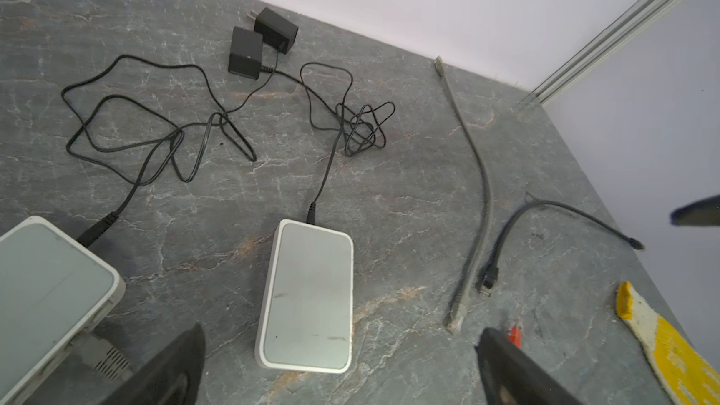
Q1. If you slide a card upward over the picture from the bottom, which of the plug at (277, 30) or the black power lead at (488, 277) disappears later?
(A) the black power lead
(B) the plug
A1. (B)

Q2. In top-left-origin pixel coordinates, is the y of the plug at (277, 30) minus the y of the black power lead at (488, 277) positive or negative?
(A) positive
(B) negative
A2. (B)

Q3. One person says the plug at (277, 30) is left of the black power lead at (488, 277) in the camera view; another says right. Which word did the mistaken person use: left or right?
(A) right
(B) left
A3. (A)

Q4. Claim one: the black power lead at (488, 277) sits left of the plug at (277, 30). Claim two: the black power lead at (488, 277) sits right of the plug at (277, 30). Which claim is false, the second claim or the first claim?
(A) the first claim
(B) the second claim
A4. (A)

